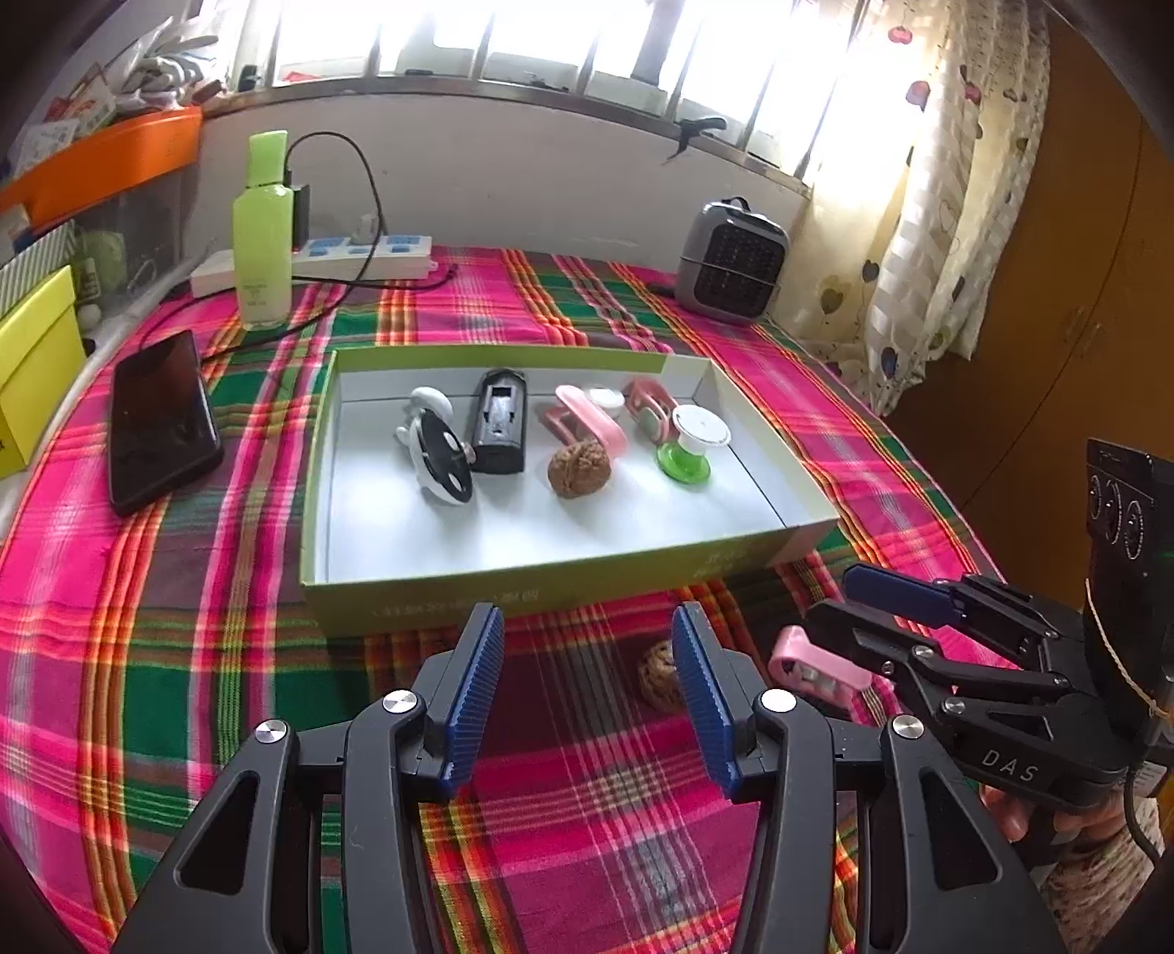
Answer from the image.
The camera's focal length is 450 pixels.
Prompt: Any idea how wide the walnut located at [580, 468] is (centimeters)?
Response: I'd estimate 2.9 centimeters.

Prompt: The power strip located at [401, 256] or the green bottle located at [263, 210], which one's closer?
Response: Should be the green bottle.

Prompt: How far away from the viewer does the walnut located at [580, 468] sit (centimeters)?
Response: Its depth is about 20.5 centimeters.

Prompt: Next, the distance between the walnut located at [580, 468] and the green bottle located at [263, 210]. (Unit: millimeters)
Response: Best guess: 290 millimeters.

